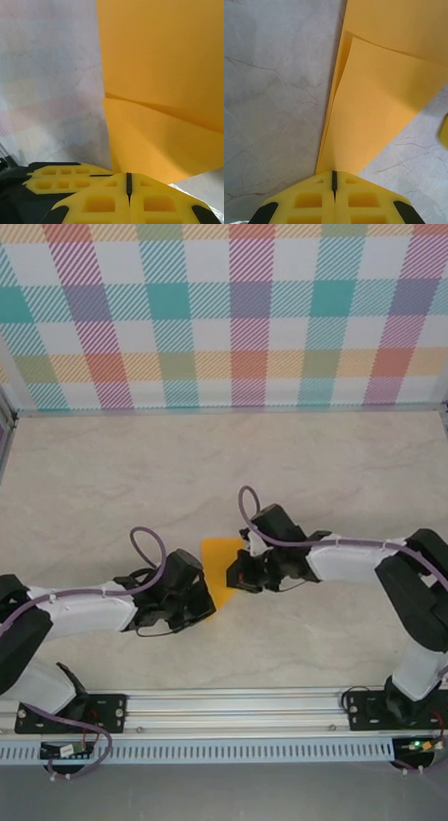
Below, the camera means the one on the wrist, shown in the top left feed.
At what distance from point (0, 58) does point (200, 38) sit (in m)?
0.292

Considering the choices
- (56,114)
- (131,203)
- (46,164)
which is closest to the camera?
(131,203)

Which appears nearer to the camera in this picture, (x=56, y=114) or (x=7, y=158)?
(x=56, y=114)

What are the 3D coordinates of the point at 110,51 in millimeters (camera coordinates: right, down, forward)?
(-1, -37, 119)

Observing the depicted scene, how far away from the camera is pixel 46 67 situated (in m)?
0.189

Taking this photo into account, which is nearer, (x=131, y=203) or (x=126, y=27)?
(x=131, y=203)

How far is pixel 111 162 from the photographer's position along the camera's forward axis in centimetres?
15.4

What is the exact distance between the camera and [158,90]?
10.1 centimetres

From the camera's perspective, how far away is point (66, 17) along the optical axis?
0.142 metres

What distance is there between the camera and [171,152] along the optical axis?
4.14 inches

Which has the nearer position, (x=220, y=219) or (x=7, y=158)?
(x=220, y=219)

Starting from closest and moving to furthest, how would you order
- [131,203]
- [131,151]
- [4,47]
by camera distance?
[131,203] → [131,151] → [4,47]

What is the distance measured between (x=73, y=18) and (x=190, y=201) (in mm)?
130

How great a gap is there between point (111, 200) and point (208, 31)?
0.074 m

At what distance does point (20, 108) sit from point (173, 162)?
249 mm

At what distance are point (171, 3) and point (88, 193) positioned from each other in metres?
0.085

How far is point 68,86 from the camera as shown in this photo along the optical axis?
168 mm

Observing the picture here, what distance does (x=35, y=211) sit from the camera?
0.113 metres

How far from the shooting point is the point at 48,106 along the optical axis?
0.211 metres

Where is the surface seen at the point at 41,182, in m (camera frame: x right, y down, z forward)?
(-0.047, 0.047, 0.133)

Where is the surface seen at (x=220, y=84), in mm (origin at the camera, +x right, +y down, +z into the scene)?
(44, -11, 76)

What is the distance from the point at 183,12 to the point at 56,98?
0.143 metres

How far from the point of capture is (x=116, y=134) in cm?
13.7
